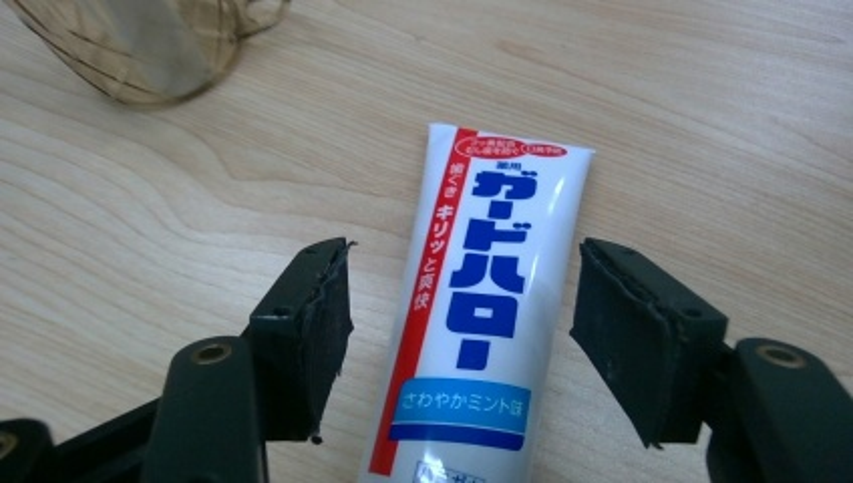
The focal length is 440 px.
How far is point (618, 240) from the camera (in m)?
0.155
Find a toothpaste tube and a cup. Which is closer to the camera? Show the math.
Toothpaste tube: pixel (457, 417), depth: about 9.8 cm
Cup: pixel (151, 49), depth: about 16.6 cm
Depths: 9.8 < 16.6
Closer: toothpaste tube
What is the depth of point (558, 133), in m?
0.176
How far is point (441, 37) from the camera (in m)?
0.200
